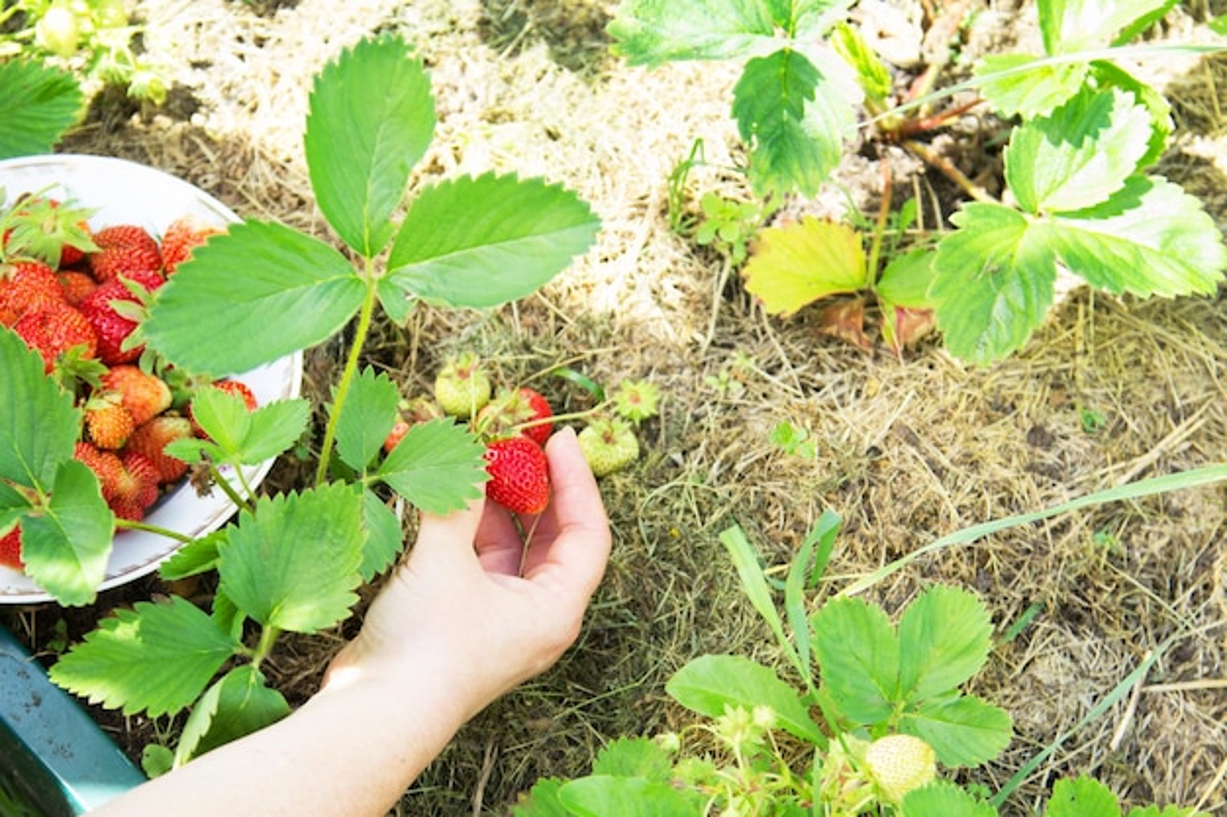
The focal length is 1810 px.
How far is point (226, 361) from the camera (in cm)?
57.6
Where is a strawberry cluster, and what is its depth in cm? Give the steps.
Pixel: (526, 430)
Edge pixels: (402, 414), (638, 443)
Size in the image = √((638 − 402)² + (443 − 414)²) = 238 px
Physical size ≈ 9.9 cm
Depth = focal length × physical size / size in the image = 1810 × 9.9 / 238 = 75.3 cm
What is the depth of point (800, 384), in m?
0.809
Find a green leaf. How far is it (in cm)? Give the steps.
Pixel: (367, 138)
Edge pixels: (351, 247), (383, 36)
Size in the image = √((383 − 351)² + (247 − 36)²) = 213 px
Physical size ≈ 6.9 cm
Depth = focal length × physical size / size in the image = 1810 × 6.9 / 213 = 58.6 cm
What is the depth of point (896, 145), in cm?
84.5
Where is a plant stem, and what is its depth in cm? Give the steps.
Pixel: (347, 375)
Edge pixels: (316, 484), (369, 259)
Size in the image = √((369 − 316)² + (484 − 259)²) = 231 px
Physical size ≈ 7.9 cm
Depth = focal length × physical size / size in the image = 1810 × 7.9 / 231 = 61.9 cm
